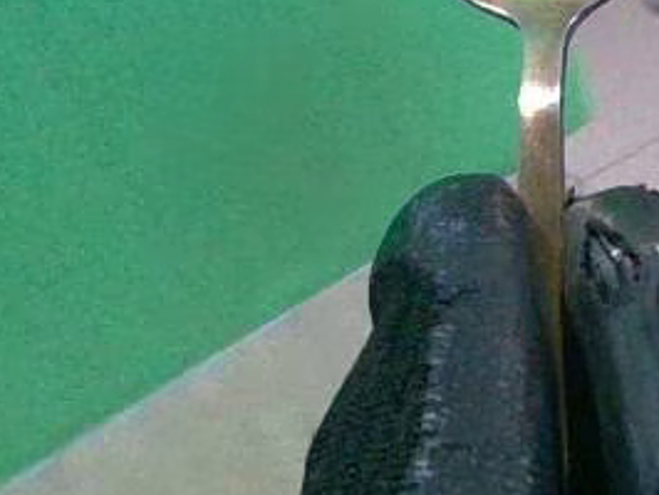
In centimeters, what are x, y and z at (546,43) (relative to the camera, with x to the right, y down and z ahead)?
(2.6, -2.4, 11.6)

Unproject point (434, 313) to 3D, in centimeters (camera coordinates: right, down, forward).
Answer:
(0.8, 0.5, 7.1)

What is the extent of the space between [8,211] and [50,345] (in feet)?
0.16

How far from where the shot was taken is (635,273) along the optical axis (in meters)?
0.07

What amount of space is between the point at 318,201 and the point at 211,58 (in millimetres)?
65

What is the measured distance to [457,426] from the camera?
0.205 feet

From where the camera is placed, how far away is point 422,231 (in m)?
0.08

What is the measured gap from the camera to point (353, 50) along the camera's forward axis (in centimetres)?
33.9

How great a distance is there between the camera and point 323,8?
328 millimetres

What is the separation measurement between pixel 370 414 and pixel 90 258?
28.1 centimetres

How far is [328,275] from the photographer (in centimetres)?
37.1

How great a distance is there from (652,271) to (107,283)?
0.28 meters

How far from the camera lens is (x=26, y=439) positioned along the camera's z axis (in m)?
0.35

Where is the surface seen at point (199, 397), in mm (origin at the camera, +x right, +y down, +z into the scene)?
(-42, 49, 352)

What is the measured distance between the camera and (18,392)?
0.35m

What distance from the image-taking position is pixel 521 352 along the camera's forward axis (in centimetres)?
6.8
